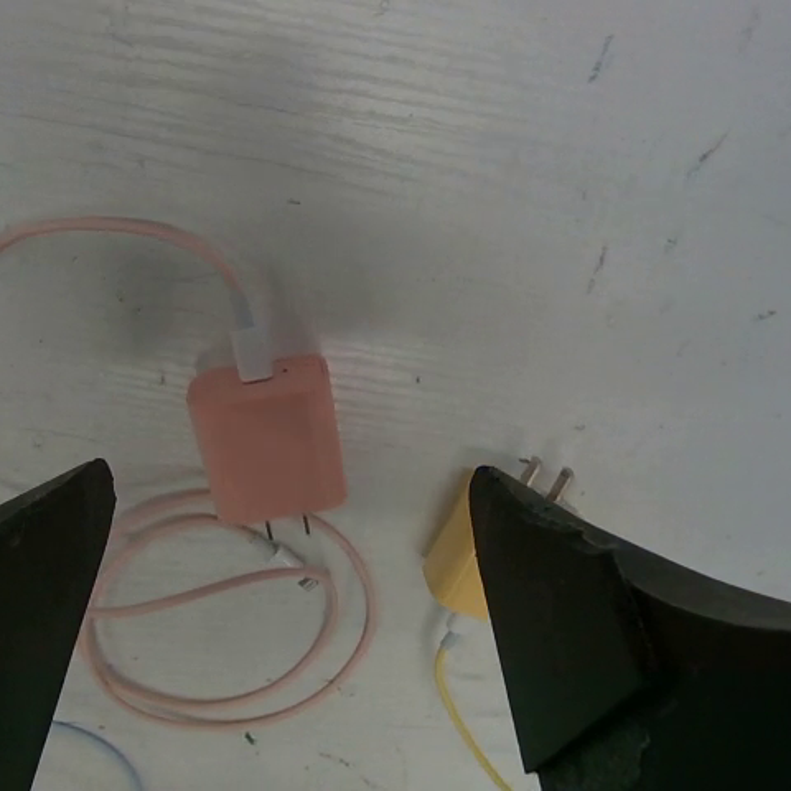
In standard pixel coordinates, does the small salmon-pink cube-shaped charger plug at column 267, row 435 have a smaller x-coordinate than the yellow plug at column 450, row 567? Yes.
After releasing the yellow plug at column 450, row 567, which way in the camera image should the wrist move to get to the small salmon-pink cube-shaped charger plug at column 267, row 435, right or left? Left.
